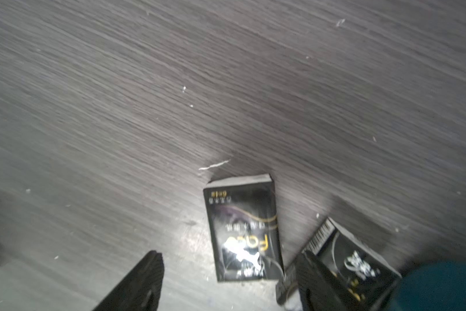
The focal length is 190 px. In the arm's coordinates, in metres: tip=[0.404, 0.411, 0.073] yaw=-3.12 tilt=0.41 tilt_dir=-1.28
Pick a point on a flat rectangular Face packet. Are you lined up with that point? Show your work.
Flat rectangular Face packet: at (243, 229)
Where the gripper would land: (241, 228)
Gap right in the image ≈ 0.002 m
Gap up in the image ≈ -0.001 m
Image right, in the arm's axes = (cos(yaw), sin(yaw)) = (cos(-3.12), sin(-3.12)) = (-1.000, -0.022)
Image up, in the arm's axes = (-sin(yaw), cos(yaw)) = (0.022, -1.000)
Move = gap right × image right + gap up × image up = 0.002 × (-1.000, -0.022) + (-0.001) × (0.022, -1.000) = (-0.002, 0.001) m
Target = tip + move = (0.404, 0.411) + (-0.002, 0.001) = (0.402, 0.412) m
Distance to move = √((-0.002)² + 0.001²) = 0.002 m
Lined up (within 0.02 m)? 0.002 < 0.02, so yes
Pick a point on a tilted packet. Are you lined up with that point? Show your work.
Tilted packet: at (347, 262)
Where the gripper would land: (241, 228)
Gap right in the image ≈ 0.068 m
Gap up in the image ≈ -0.018 m
Image right, in the arm's axes = (cos(yaw), sin(yaw)) = (cos(-3.12), sin(-3.12)) = (-1.000, -0.022)
Image up, in the arm's axes = (-sin(yaw), cos(yaw)) = (0.022, -1.000)
Move = gap right × image right + gap up × image up = 0.068 × (-1.000, -0.022) + (-0.018) × (0.022, -1.000) = (-0.068, 0.017) m
Target = tip + move = (0.404, 0.411) + (-0.068, 0.017) = (0.336, 0.428) m
Distance to move = √((-0.068)² + 0.017²) = 0.070 m
Lined up (within 0.02 m)? 0.070 ≥ 0.02, so no
